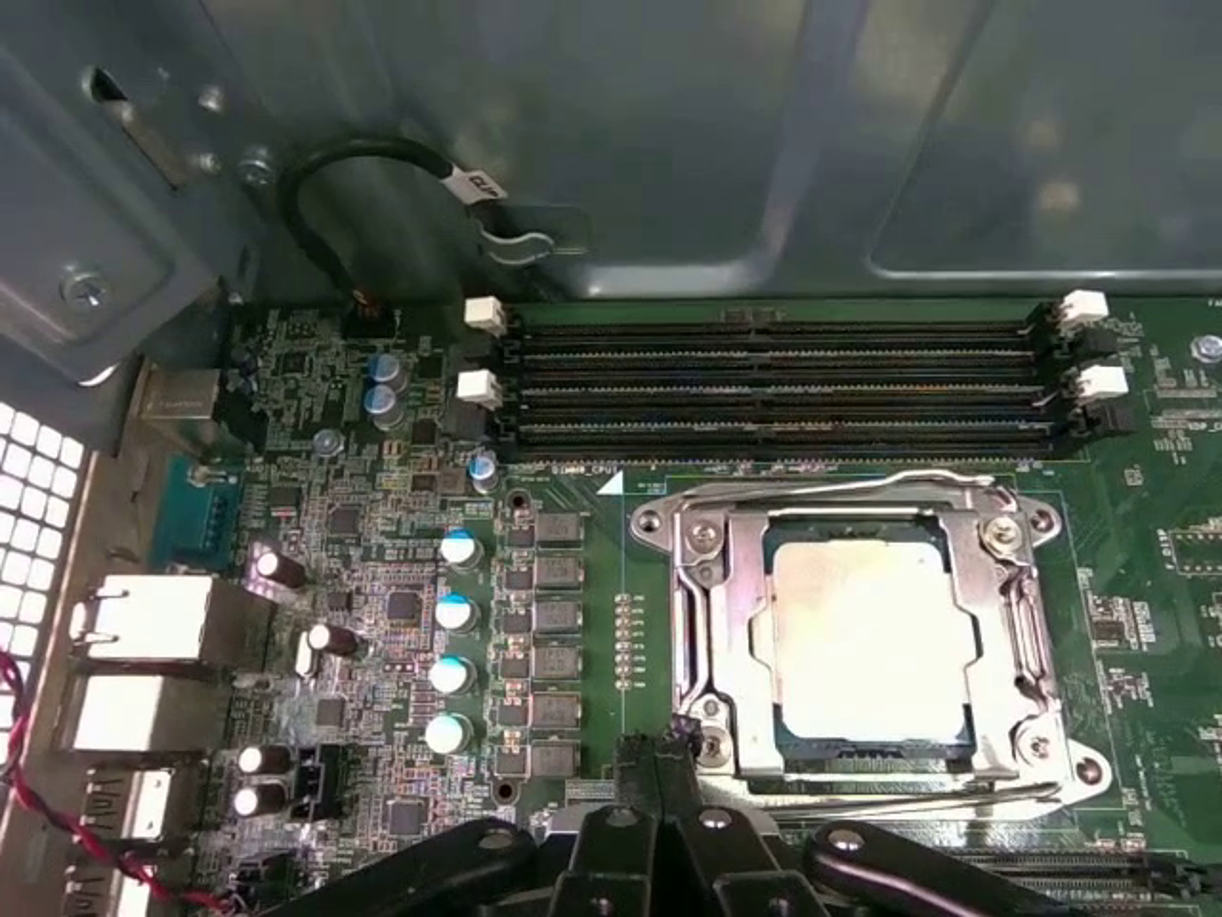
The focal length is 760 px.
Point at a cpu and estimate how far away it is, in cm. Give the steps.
Location: (869, 640)
Edge pixels: (754, 638), (974, 643)
Apparent size = sqrt((974 - 754)^2 + (643 - 638)^2) = 220 px
True size ≈ 4.8 cm
Distance from the camera = focal length * true size / apparent size = 760 * 4.8 / 220 = 16.6 cm
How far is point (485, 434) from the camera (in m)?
0.176
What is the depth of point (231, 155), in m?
0.153
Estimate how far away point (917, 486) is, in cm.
18.3
